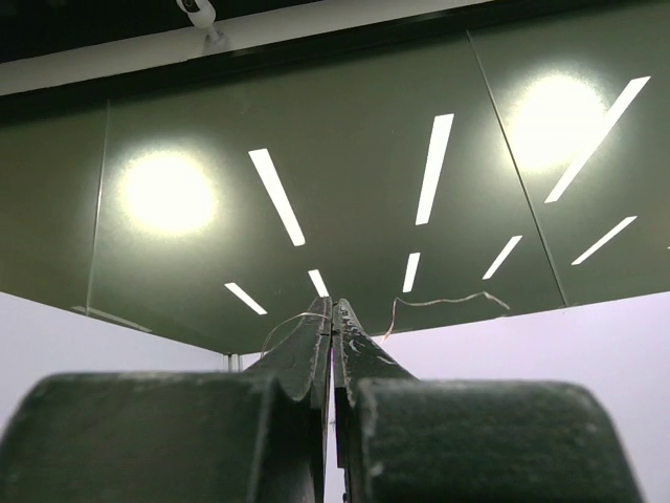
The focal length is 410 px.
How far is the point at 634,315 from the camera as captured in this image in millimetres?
808

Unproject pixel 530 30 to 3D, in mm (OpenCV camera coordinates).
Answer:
(565, -654, 1178)

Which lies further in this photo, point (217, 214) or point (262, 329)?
point (217, 214)

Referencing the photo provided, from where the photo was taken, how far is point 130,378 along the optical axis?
1.40 inches

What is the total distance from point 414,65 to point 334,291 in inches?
28.38

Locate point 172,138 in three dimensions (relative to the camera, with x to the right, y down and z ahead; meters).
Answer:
(-0.488, -0.346, 1.207)

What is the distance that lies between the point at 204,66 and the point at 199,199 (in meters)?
0.458

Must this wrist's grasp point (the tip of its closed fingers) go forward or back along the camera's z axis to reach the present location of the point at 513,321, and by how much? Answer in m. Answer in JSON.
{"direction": "forward", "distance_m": 0.688}

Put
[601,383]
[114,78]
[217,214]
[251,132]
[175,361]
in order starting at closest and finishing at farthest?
1. [175,361]
2. [601,383]
3. [217,214]
4. [251,132]
5. [114,78]

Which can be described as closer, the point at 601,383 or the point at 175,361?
the point at 175,361

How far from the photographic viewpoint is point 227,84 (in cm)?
126.2

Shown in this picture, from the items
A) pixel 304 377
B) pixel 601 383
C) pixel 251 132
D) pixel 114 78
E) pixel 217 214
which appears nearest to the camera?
pixel 304 377

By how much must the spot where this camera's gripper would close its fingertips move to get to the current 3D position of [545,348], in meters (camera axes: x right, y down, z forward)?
(0.419, 0.166, 0.658)

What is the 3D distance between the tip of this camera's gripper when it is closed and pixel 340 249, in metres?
0.843

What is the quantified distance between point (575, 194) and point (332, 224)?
58.4 cm

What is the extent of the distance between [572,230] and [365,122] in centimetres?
59.0

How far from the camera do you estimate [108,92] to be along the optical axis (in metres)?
1.298

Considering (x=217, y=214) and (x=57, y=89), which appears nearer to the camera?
(x=217, y=214)

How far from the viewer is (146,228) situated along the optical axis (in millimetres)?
1093

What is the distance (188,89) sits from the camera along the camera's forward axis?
127.7 centimetres

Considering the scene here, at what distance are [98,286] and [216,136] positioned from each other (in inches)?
20.46

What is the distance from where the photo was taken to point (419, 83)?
116.0 cm

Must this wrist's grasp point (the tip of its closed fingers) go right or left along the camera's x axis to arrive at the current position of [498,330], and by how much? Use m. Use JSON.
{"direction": "right", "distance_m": 0.335}

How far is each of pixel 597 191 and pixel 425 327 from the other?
1.734 ft

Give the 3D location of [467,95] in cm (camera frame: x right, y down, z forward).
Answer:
(36.1, -43.9, 111.8)

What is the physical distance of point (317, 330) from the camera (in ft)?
0.357

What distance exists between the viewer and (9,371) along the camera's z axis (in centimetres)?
40.4
